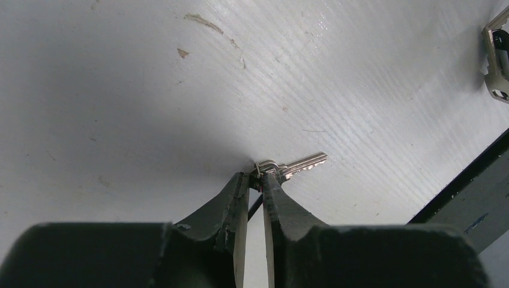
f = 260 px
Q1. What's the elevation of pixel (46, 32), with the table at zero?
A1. Its height is 0.0cm.

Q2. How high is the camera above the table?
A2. The camera is at 12.5cm.

